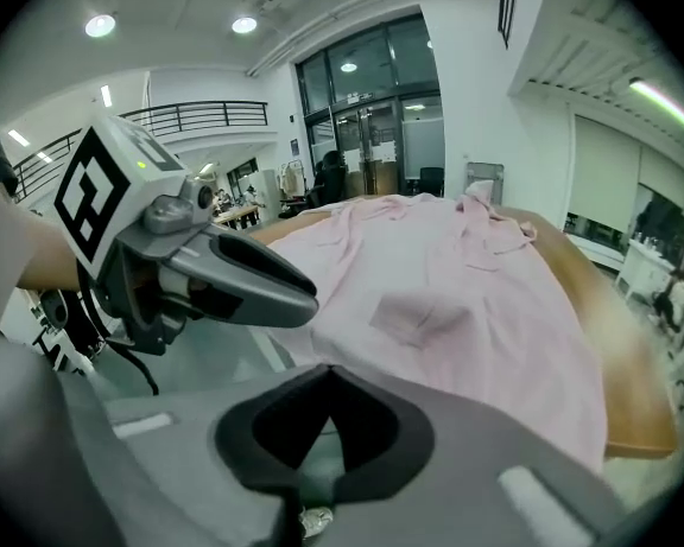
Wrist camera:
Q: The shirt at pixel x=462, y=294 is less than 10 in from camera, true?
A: yes
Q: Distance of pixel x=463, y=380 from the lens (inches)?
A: approximately 4.8 in
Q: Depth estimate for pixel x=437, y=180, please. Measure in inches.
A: approximately 124.5 in
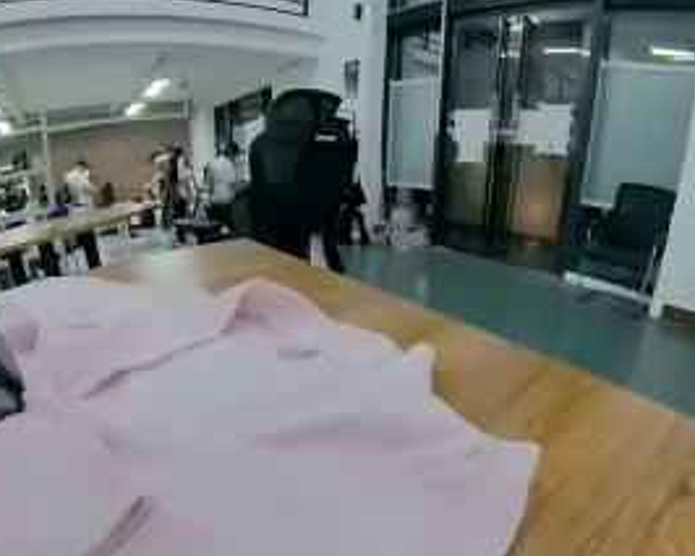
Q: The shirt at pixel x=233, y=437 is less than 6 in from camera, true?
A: no
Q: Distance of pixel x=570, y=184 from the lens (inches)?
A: approximately 126.4 in
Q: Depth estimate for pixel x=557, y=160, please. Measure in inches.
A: approximately 130.5 in
